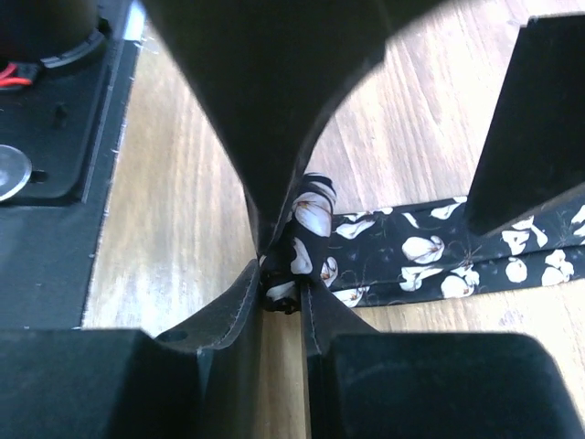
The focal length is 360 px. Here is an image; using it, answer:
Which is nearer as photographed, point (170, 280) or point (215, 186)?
point (170, 280)

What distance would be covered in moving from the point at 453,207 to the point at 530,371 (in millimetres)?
165

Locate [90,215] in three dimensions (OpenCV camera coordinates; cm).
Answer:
(-9.3, -0.3, 16.2)

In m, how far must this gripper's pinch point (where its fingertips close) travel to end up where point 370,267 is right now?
0.04

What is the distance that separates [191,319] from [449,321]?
0.412 feet

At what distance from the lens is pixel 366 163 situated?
7.69 inches

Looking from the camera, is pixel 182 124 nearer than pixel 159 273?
No

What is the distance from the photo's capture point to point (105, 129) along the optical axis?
18.2cm

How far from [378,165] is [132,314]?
14.1 cm

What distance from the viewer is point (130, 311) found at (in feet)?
0.48

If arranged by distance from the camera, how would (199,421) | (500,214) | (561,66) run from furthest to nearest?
(500,214), (561,66), (199,421)

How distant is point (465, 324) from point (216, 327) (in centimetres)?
13.1

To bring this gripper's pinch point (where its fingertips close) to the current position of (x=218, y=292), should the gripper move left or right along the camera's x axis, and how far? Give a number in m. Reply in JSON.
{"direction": "left", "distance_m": 0.027}

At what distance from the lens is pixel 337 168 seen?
0.19 metres

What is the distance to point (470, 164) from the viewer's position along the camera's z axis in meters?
0.21

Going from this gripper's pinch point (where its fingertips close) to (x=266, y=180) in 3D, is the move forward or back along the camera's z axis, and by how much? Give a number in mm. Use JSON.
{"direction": "back", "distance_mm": 70}

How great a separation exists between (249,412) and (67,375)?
0.07 m

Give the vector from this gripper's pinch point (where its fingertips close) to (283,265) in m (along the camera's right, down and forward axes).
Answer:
(0.002, -0.006, -0.034)

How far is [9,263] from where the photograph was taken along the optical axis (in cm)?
14.9

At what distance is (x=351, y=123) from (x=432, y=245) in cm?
8.3

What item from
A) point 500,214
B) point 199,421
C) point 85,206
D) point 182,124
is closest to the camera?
point 199,421

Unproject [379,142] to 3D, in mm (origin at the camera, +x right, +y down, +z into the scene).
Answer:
(48, -45, 203)

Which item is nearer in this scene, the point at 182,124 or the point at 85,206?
the point at 85,206

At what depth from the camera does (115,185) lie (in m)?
0.17

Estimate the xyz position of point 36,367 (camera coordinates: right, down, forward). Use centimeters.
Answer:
(-2.3, 1.3, 3.2)

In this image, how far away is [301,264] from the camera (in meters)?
0.12

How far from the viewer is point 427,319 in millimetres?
164
